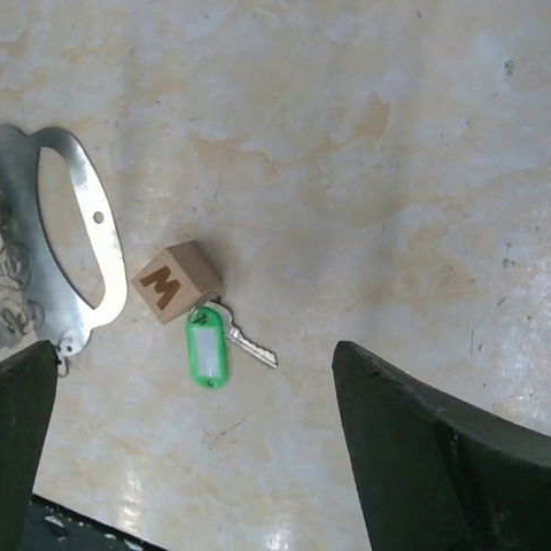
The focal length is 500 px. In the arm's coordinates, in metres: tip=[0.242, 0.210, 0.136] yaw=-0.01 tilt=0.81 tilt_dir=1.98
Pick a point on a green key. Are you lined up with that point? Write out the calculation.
Green key: at (206, 324)
Going straight down, the gripper lands at: (289, 287)
Gap right in the image ≈ -0.046 m
Gap up in the image ≈ -0.023 m
Image right, in the arm's axes = (cos(yaw), sin(yaw)) = (cos(-0.01), sin(-0.01)) = (1.000, -0.010)
Image up, in the arm's axes = (-sin(yaw), cos(yaw)) = (0.010, 1.000)
Move = gap right × image right + gap up × image up = -0.046 × (1.000, -0.010) + (-0.023) × (0.010, 1.000) = (-0.046, -0.023) m
New position = tip + move = (0.242, 0.210) + (-0.046, -0.023) = (0.196, 0.187) m
Distance to move = √((-0.046)² + (-0.023)²) = 0.051 m
Lined up (within 0.02 m)? 0.051 ≥ 0.02, so no
